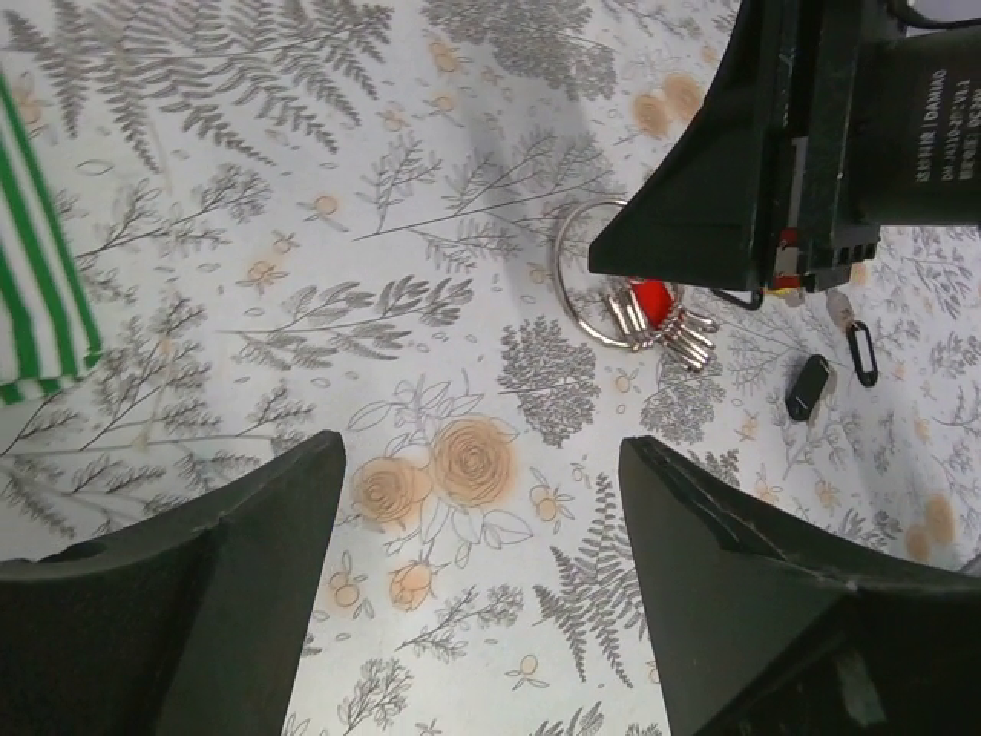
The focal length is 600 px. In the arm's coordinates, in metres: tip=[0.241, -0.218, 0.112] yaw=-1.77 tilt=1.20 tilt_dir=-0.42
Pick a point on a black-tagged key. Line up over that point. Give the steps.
Black-tagged key: at (813, 379)
Spot straight below the gripper: (354, 482)
Gap right in the image ≈ 0.292 m
Gap up in the image ≈ 0.077 m
Image right, in the arm's axes = (cos(yaw), sin(yaw)) = (cos(-1.77), sin(-1.77)) = (-0.198, -0.980)
Image up, in the arm's axes = (-sin(yaw), cos(yaw)) = (0.980, -0.198)
Move = gap right · image right + gap up · image up = 0.292 · (-0.198, -0.980) + 0.077 · (0.980, -0.198) = (0.018, -0.301) m
New position = tip + move = (0.241, -0.218) + (0.018, -0.301) = (0.259, -0.519) m
Distance to move = √(0.018² + (-0.301)²) = 0.302 m
Lined up before moving (within 0.02 m)? 0.302 ≥ 0.02, so no
